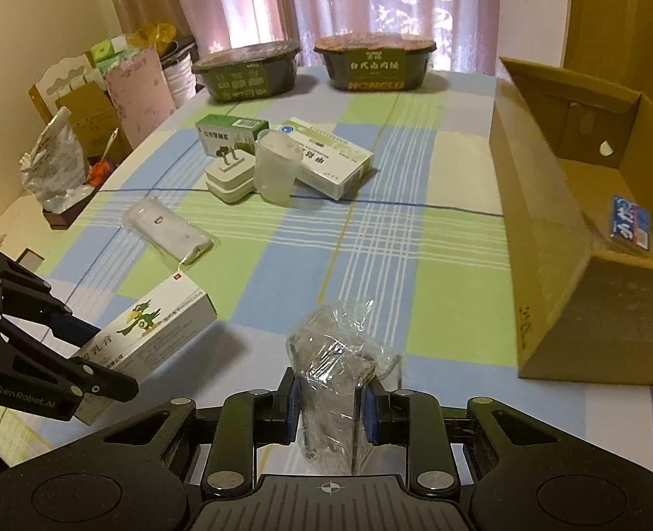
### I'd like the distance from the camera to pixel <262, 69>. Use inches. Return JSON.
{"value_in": 22.2}

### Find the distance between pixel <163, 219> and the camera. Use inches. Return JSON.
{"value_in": 15.2}

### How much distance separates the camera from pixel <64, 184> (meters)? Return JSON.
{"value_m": 0.977}

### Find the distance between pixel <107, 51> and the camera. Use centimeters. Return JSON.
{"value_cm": 109.5}

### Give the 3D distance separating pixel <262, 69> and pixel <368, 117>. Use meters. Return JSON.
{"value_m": 0.215}

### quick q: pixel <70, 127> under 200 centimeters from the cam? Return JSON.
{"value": true}

